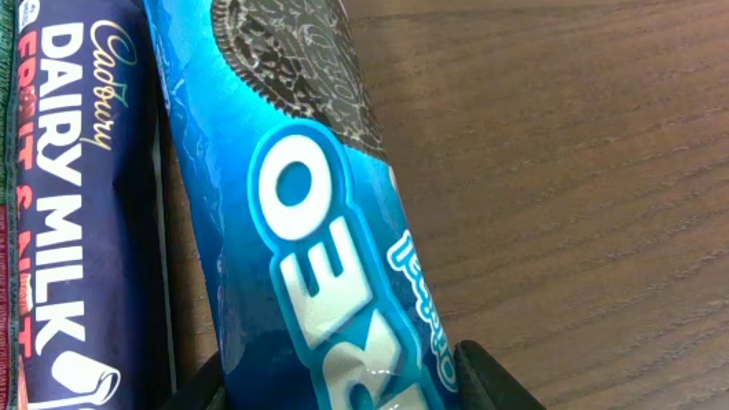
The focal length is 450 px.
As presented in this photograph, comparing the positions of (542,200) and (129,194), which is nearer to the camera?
(129,194)

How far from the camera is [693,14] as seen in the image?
140 millimetres

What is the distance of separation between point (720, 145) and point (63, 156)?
0.559ft

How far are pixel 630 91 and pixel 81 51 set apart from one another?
14.5cm

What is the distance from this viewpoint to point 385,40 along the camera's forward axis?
12.9 cm

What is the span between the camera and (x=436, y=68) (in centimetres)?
12.9

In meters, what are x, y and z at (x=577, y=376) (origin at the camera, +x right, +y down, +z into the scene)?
(0.054, 0.043, 0.113)

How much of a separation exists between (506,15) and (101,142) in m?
0.12

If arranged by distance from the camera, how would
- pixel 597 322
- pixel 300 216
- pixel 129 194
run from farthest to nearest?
pixel 597 322
pixel 129 194
pixel 300 216

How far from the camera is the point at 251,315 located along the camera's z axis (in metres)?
0.07

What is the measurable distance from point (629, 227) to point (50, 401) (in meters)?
0.14

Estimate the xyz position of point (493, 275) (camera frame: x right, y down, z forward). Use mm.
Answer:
(33, 18, 117)

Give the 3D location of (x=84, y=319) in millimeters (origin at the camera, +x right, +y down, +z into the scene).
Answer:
(-56, 23, 85)

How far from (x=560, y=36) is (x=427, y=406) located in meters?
0.11

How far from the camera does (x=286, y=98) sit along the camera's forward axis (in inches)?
3.11

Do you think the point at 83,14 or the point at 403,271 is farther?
the point at 83,14

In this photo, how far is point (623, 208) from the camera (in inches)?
4.90

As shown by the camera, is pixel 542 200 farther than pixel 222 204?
Yes

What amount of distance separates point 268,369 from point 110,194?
5.3cm

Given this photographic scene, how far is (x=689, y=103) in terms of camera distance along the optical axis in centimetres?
13.3

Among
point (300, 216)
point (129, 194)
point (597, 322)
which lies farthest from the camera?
point (597, 322)

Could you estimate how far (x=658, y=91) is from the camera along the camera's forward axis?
133mm

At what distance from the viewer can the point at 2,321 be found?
94mm
